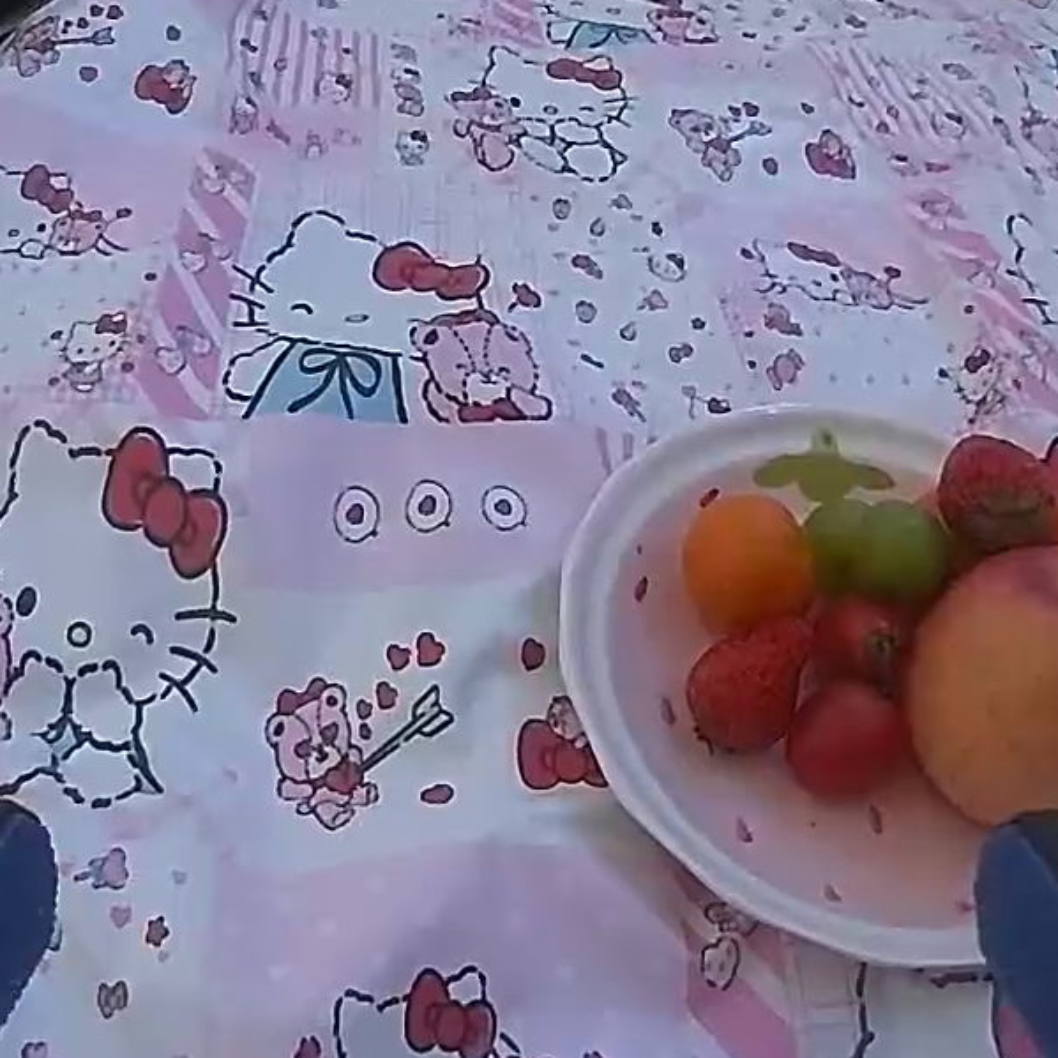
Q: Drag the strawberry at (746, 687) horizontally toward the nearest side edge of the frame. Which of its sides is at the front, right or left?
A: right
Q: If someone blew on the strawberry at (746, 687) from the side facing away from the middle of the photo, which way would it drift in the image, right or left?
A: left
